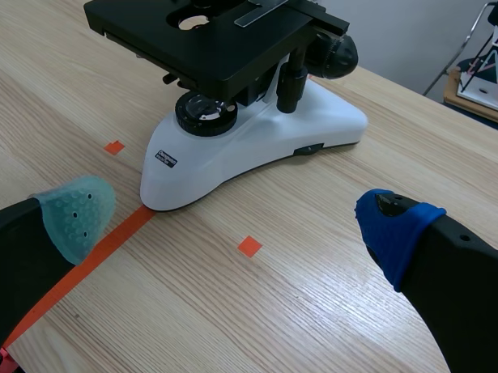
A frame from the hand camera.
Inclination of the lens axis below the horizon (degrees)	54
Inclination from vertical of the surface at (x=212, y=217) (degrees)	90
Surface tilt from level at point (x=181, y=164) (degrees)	24
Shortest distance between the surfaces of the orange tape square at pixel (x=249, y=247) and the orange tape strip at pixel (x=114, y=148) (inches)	8
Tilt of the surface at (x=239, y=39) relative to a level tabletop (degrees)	3
